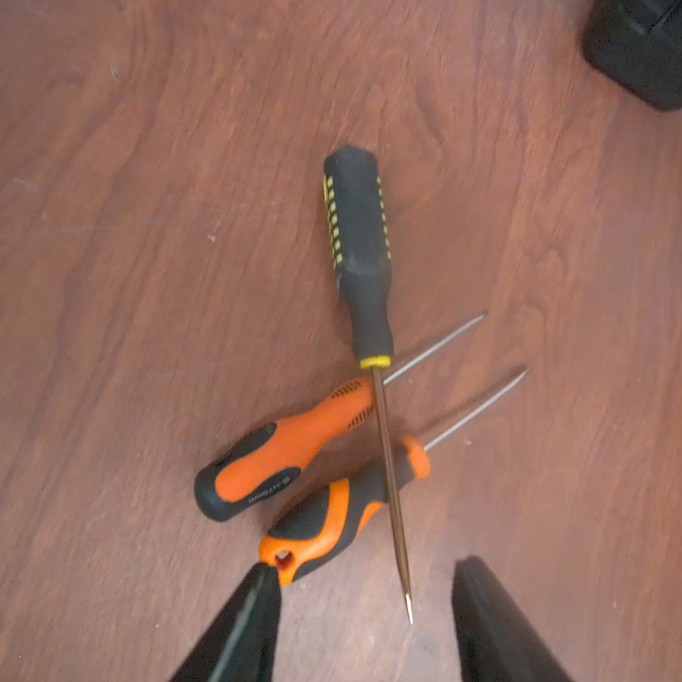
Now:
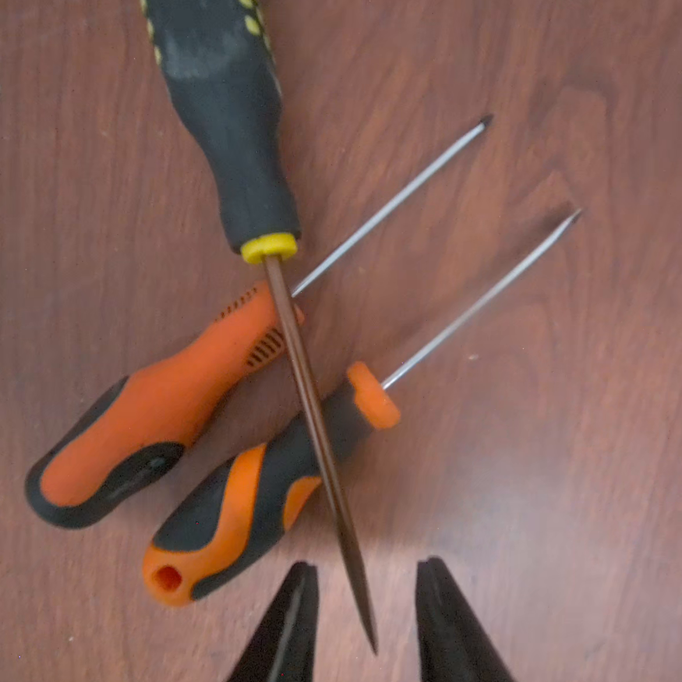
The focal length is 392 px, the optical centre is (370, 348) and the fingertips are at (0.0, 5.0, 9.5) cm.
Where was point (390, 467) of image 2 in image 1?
[413, 508]
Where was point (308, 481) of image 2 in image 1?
[376, 504]
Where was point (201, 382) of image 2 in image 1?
[322, 432]
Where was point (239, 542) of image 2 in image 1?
[334, 539]
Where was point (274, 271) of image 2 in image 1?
[377, 375]
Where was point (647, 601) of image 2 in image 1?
[562, 616]
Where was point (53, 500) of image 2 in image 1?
[222, 495]
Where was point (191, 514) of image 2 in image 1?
[303, 517]
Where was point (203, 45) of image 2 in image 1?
[368, 262]
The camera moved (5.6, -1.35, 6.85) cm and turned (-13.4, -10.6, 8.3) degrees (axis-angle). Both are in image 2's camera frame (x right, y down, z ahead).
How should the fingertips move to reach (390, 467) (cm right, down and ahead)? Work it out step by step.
In image 1: (413, 508)
Lens distortion: small
With the camera's turn undone = (413, 508) rotated by (13.4, 10.6, -8.3) degrees = (500, 400)
Parallax in x = 500 - 390 = 110 px
Pixels from centre = 500 - 370 = 130 px
Depth = (focal length * move right - pixels from centre * move ahead) / parallax = (392 * 5.6 - 130 * 6.85) / 110 = (2195.2 - 890.5) / 110 = 1304.7 / 110 = 11.9 cm
Right of the camera: about 0.6 cm
Down from the camera: about 3.4 cm
Offset = (right, down, depth) - fingertips = (0.6, 3.4, 11.9) - (0.0, 5.0, 9.5) = (0.6, -1.6, 2.4) cm
Between the fingers? no
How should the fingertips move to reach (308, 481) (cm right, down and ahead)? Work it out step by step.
In image 1: (376, 504)
Lens distortion: small
With the camera's turn undone = (376, 504) rotated by (13.4, 10.6, -8.3) degrees = (462, 400)
Parallax in x = 462 - 308 = 154 px
Pixels from centre = 462 - 370 = 92 px
Depth = (focal length * move right - pixels from centre * move ahead) / parallax = (392 * 5.6 - 92 * 6.85) / 154 = (2195.2 - 630.2) / 154 = 1565 / 154 = 10.2 cm
Right of the camera: about -1.6 cm
Down from the camera: about 3.2 cm
Offset = (right, down, depth) - fingertips = (-1.6, 3.2, 10.2) - (0.0, 5.0, 9.5) = (-1.6, -1.8, 0.7) cm
Between the fingers? maybe
